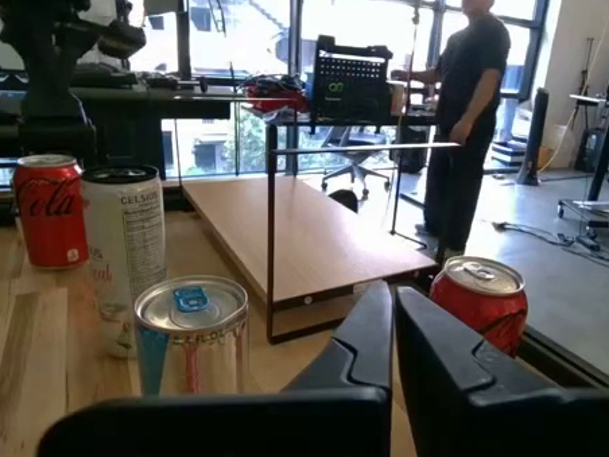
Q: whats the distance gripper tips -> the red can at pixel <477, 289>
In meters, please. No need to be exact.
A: ~0.17m
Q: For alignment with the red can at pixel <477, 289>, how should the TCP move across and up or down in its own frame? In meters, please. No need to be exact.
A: 0.06m to the right, then 0.07m down
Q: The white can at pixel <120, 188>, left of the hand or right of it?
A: Left
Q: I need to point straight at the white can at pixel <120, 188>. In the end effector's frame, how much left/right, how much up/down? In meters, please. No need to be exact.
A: 0.18m to the left, then 0.03m down
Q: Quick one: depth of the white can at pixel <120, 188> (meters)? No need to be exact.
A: ~0.31m
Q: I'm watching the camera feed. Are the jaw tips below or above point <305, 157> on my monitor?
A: Below
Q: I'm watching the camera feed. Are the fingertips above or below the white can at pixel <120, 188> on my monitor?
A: Below
